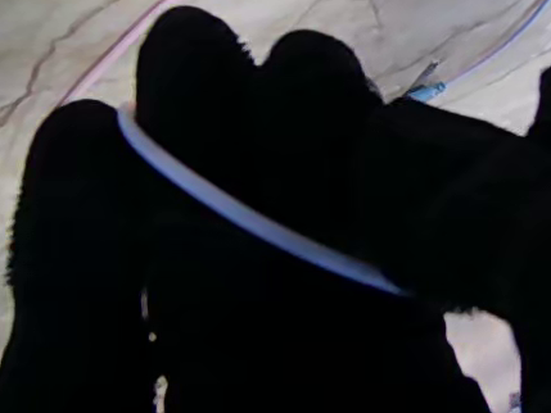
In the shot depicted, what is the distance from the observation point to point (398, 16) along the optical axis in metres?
0.24

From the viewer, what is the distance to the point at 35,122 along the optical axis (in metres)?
0.20

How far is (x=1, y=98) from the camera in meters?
0.19

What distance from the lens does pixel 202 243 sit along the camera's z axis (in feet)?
0.33

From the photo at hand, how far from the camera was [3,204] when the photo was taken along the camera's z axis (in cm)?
22.8

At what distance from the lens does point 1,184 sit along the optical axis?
219 mm

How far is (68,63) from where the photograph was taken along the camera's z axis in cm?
18.8

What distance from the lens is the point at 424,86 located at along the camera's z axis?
0.29 m
